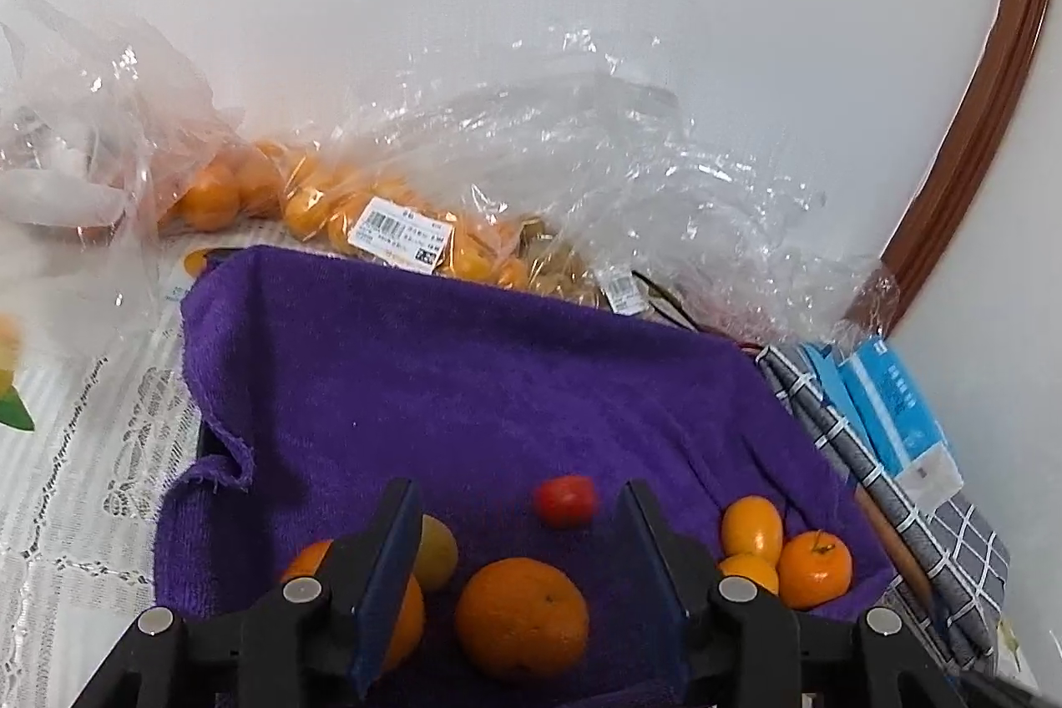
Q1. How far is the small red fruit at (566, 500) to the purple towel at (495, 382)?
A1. That's roughly 8.6 cm.

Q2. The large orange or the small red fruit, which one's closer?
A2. The large orange is the nearer one.

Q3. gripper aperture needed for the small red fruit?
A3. I'd estimate 2.6 cm.

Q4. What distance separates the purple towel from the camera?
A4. Roughly 26.4 cm from the viewpoint.

